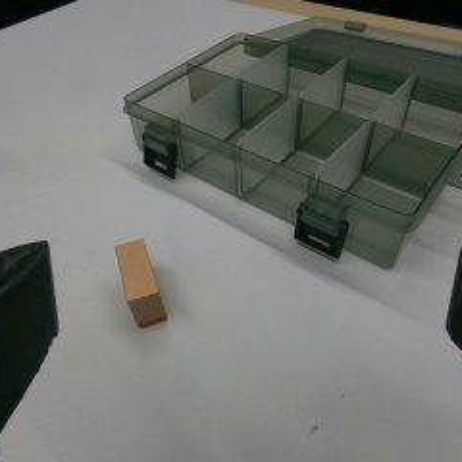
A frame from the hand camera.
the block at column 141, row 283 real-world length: 4 centimeters
